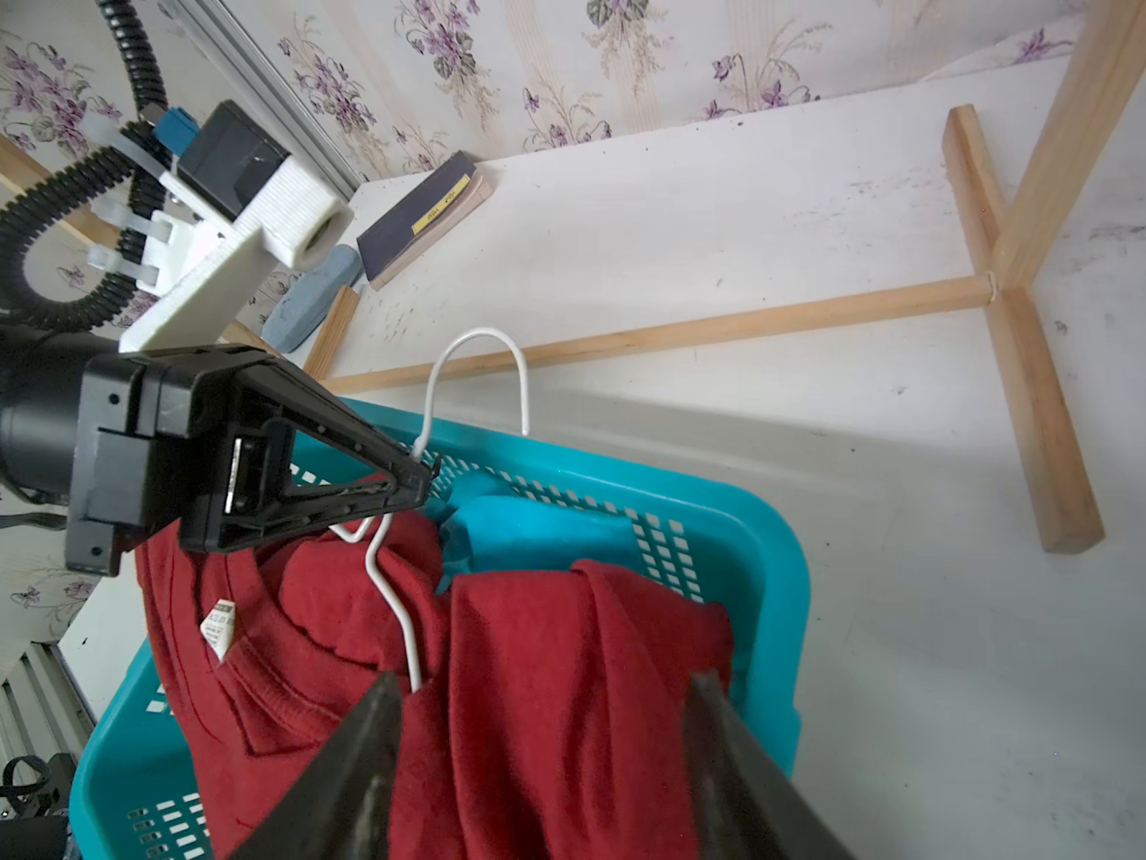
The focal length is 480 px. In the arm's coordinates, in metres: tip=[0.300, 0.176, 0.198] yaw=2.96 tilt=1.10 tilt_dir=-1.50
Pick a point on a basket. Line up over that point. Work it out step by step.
Basket: pixel (766, 595)
Spot straight below the gripper: (629, 722)
Error right in the picture ≈ 0.043 m
Error up in the picture ≈ 0.036 m
Picture right, in the arm's axes = (cos(yaw), sin(yaw)) = (cos(2.96), sin(2.96)) = (-0.984, 0.181)
Picture up, in the arm's axes = (-sin(yaw), cos(yaw)) = (-0.181, -0.984)
Move = error right × picture right + error up × picture up = 0.043 × (-0.984, 0.181) + 0.036 × (-0.181, -0.984) = (-0.049, -0.028) m
New position = tip + move = (0.300, 0.176) + (-0.049, -0.028) = (0.251, 0.148) m
Distance to move = √((-0.049)² + (-0.028)²) = 0.056 m
Lined up already (within 0.02 m)? 0.056 ≥ 0.02, so no
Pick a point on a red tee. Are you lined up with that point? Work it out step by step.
Red tee: pixel (536, 633)
Spot straight below the gripper: (629, 722)
Error right in the picture ≈ -0.032 m
Error up in the picture ≈ 0.027 m
Picture right, in the arm's axes = (cos(yaw), sin(yaw)) = (cos(2.96), sin(2.96)) = (-0.984, 0.181)
Picture up, in the arm's axes = (-sin(yaw), cos(yaw)) = (-0.181, -0.984)
Move = error right × picture right + error up × picture up = -0.032 × (-0.984, 0.181) + 0.027 × (-0.181, -0.984) = (0.027, -0.032) m
New position = tip + move = (0.300, 0.176) + (0.027, -0.032) = (0.327, 0.144) m
Distance to move = √(0.027² + (-0.032)²) = 0.042 m
Lined up (within 0.02 m)? 0.042 ≥ 0.02, so no
